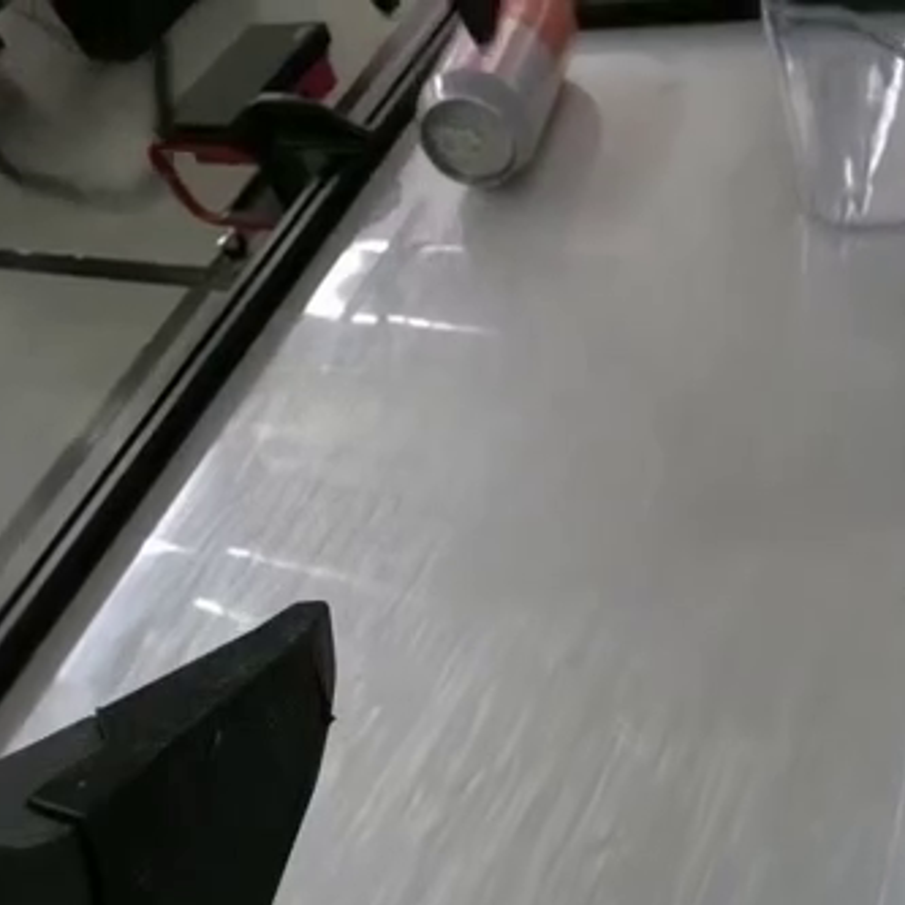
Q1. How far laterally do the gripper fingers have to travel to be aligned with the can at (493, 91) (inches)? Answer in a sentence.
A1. The horizontal offset in the image from the tool tip to the can at (493, 91) is 1.6in to the left.

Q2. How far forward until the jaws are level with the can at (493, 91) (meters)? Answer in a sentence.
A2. Looking down the gripper's axis, the fingertips are behind the can at (493, 91) by 0.404m.

